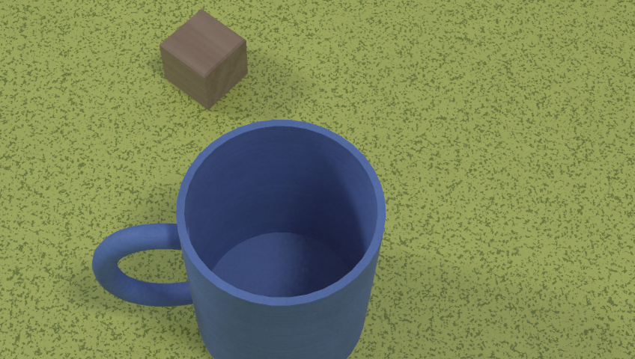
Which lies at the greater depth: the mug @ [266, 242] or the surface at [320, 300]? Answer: mug @ [266, 242]
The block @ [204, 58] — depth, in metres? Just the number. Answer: 0.464
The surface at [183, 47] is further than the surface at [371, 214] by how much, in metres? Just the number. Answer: 0.096
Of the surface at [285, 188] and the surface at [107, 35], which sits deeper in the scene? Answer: surface at [107, 35]
